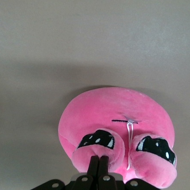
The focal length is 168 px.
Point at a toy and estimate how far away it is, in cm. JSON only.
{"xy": [116, 129], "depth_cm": 20.6}
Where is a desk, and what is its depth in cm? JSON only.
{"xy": [110, 42], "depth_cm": 29.7}
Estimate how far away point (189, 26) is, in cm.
28.9
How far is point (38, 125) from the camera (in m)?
0.34
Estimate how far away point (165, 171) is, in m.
0.17
